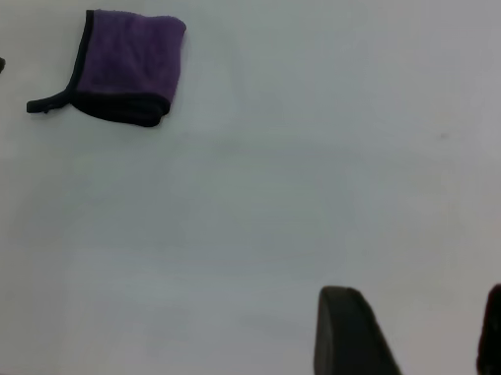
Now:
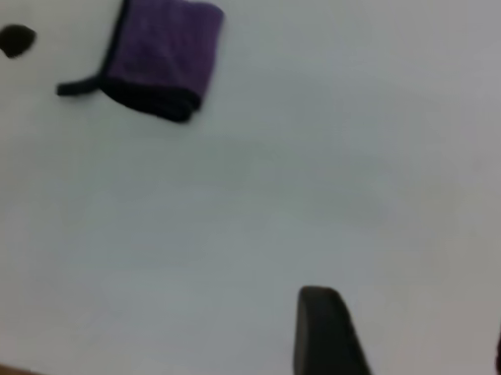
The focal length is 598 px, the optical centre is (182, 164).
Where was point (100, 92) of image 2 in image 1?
[70, 106]
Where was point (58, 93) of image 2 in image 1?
[29, 110]
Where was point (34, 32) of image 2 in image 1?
[2, 60]
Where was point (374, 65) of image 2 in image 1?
[332, 57]
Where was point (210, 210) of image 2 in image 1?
[189, 205]
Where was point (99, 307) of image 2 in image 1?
[86, 310]
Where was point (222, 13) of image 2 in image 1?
[183, 24]
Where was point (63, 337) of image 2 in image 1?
[52, 343]
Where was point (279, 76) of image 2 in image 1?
[243, 76]
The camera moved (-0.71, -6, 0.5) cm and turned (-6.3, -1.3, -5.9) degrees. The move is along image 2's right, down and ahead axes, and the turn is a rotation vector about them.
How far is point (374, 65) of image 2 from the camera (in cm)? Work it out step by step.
Match in image 1: (332, 57)
Lens distortion: small
Corrected for the turn = (332, 57) rotated by (6.3, 1.3, 5.9) degrees = (364, 4)
Shift in y = 4 - 65 = -61 px
Pixels from centre = 4 - 164 = -160 px
Depth = (focal length · move down - pixels from centre · move ahead) / shift = (598 · (-6) - (-160) · 0.5) / (-61) = (-3588 - (-80)) / (-61) = -3508 / (-61) = 57.5 cm
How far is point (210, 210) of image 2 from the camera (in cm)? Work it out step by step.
Match in image 1: (189, 205)
Lens distortion: small
Corrected for the turn = (189, 205) rotated by (6.3, 1.3, 5.9) degrees = (202, 140)
Shift in y = 140 - 210 = -70 px
Pixels from centre = 140 - 164 = -24 px
Depth = (focal length · move down - pixels from centre · move ahead) / shift = (598 · (-6) - (-24) · 0.5) / (-70) = (-3588 - (-12)) / (-70) = -3576 / (-70) = 51.1 cm
